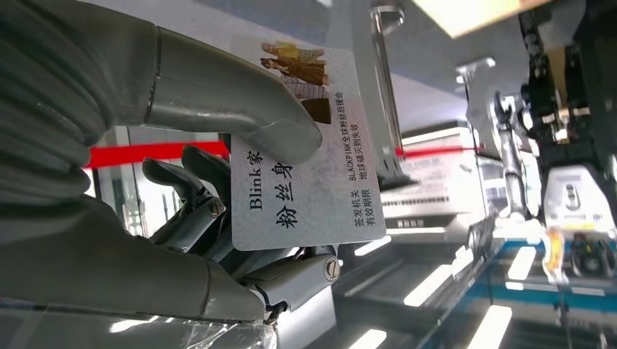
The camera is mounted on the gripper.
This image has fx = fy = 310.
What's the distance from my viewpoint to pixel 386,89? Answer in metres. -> 1.92 meters
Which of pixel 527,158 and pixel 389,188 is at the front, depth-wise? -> pixel 389,188
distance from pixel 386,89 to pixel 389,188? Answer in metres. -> 0.88 meters
